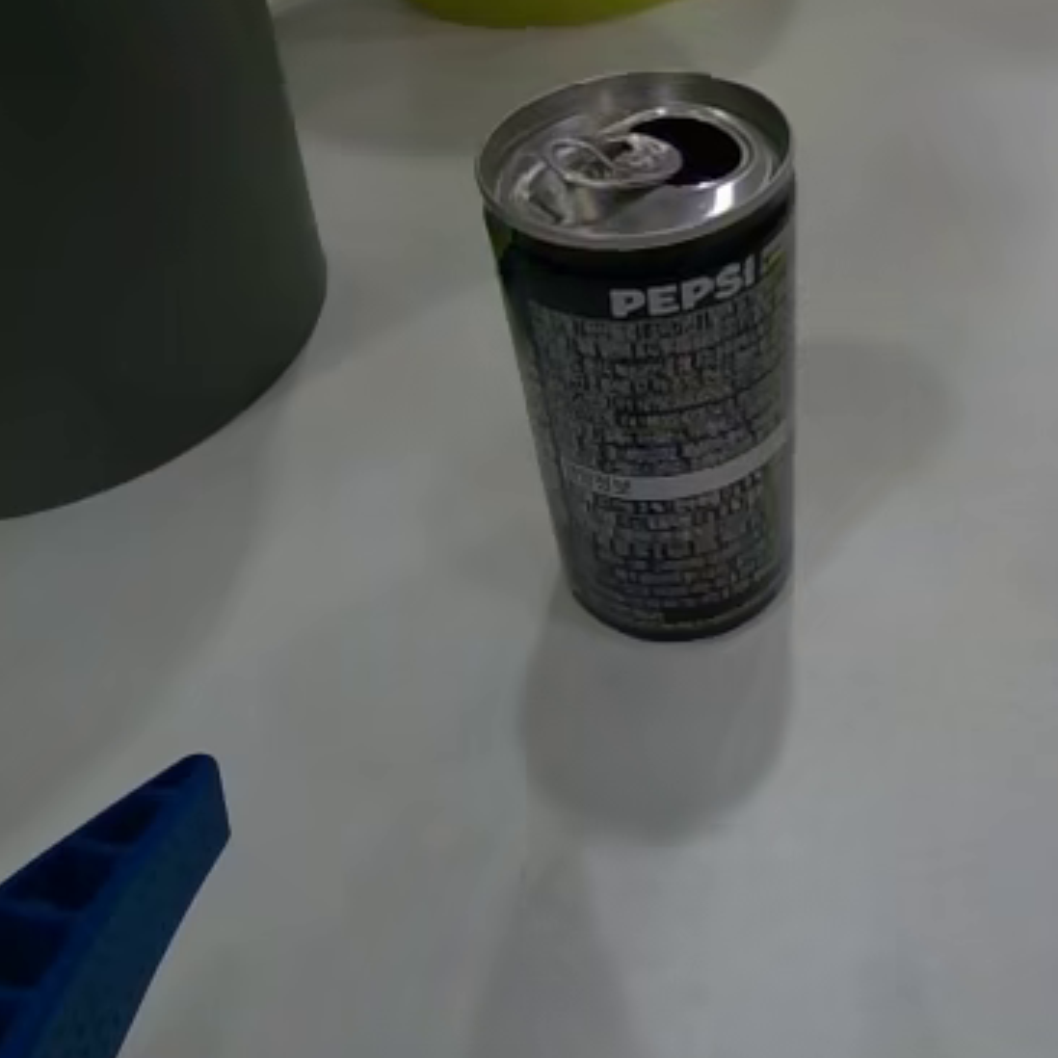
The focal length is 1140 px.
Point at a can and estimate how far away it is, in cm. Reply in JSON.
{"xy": [648, 270], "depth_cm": 17.2}
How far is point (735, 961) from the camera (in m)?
0.195
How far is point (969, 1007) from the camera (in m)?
0.187
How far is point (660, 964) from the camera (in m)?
0.196
